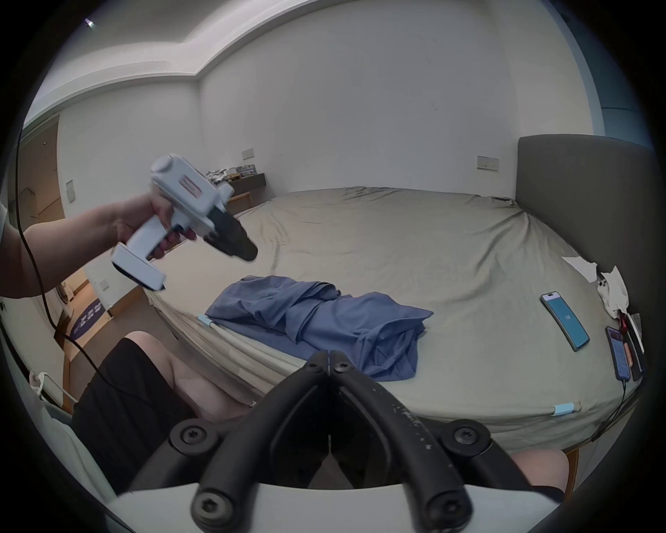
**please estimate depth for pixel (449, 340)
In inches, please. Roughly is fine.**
Roughly 11 in.

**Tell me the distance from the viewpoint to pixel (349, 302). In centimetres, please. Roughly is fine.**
Roughly 29 cm.

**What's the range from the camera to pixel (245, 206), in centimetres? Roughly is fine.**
Roughly 161 cm.

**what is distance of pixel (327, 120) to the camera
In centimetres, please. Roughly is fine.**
Roughly 130 cm.

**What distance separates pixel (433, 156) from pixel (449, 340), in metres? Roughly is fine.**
Roughly 1.38 m.

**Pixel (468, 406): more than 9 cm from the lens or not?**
Yep.

